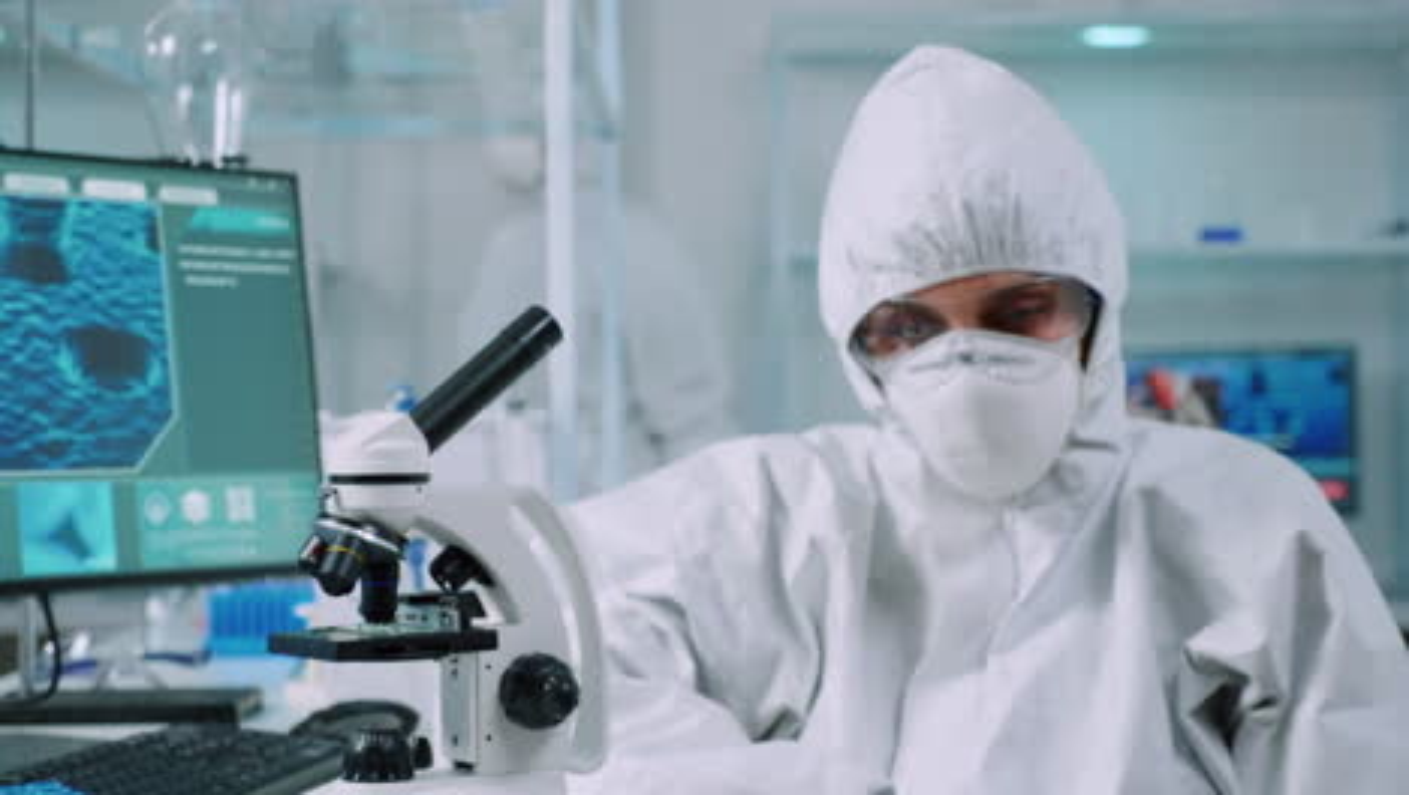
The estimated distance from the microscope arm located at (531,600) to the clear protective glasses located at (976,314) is 0.50 metres.
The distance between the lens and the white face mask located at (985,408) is 1.61 metres.
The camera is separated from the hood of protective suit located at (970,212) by 1.61 metres.
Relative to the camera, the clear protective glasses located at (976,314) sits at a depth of 1.65 metres.
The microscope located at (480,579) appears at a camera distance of 1.27 metres.
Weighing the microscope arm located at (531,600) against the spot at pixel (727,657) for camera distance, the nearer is the microscope arm located at (531,600).
